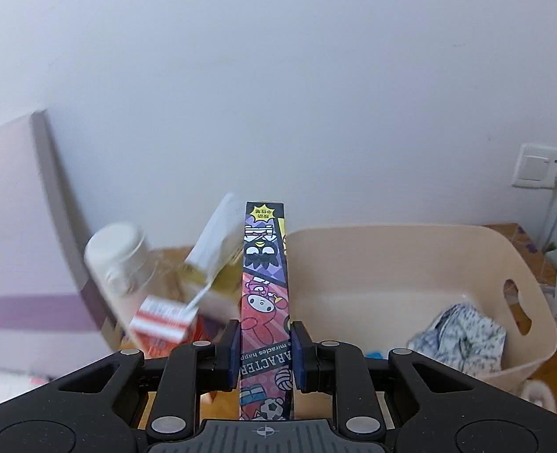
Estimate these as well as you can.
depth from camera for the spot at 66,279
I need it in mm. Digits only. 467
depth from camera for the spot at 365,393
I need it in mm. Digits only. 68
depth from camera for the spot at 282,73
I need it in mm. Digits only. 417
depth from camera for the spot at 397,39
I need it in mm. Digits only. 362
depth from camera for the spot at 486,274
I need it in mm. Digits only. 357
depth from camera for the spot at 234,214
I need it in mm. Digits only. 397
